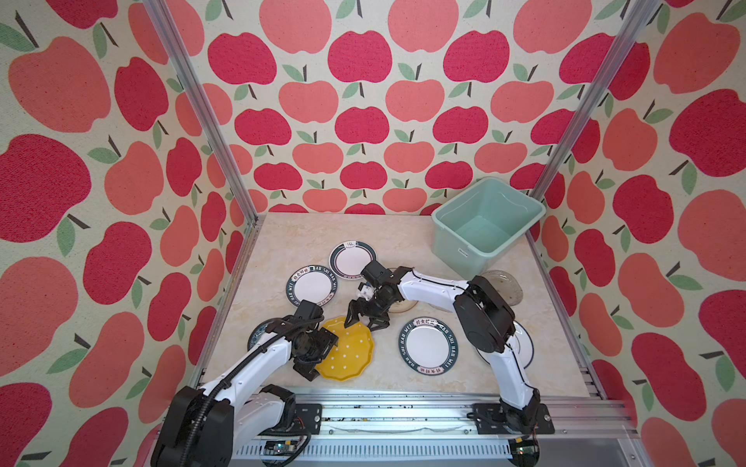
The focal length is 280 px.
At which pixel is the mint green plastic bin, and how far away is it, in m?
(467, 232), 1.192 m
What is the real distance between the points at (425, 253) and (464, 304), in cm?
58.7
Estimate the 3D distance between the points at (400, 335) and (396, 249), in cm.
35.8
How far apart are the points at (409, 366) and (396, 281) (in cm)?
28.9
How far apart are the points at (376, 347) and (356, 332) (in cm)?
7.8
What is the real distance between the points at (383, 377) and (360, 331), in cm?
15.1
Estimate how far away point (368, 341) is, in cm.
87.9
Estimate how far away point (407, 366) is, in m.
0.826
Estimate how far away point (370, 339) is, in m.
0.875
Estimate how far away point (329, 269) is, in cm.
104.3
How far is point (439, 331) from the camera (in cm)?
90.2
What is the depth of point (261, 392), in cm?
66.2
